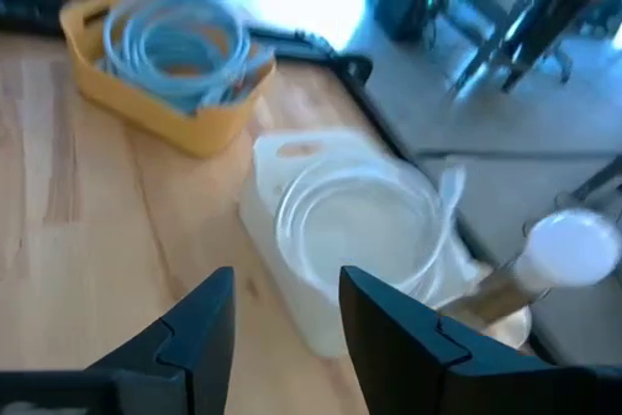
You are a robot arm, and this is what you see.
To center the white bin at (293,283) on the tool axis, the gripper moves 17 millimeters to the right and 110 millimeters down.
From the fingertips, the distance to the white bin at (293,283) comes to 226 millimeters.
